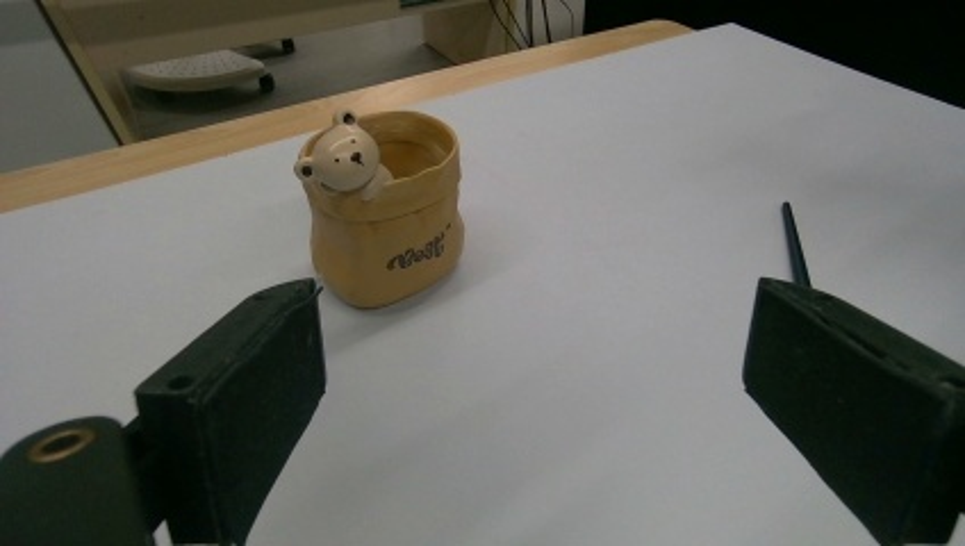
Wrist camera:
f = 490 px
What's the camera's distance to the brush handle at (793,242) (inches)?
I'd say 12.1 inches.
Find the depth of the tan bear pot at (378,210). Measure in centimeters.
About 22.4 centimeters from the camera.
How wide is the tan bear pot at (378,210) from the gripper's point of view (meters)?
Somewhere near 0.073 meters.
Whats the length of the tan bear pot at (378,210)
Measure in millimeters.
Best guess, 102 millimeters.
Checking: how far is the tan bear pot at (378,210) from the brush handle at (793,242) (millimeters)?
Around 257 millimeters.
